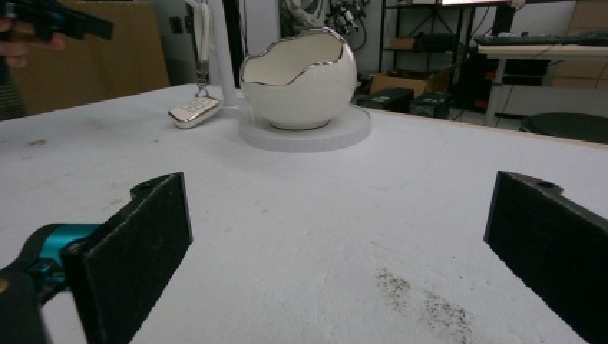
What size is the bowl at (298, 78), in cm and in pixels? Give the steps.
True size ≈ 12.0 cm
Opposite edges: (250, 102), (354, 62)
Size in the image = √((354 - 250)² + (102 - 62)²) = 111 px
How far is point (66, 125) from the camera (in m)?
0.460
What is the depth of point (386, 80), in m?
2.492
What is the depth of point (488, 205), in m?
0.231
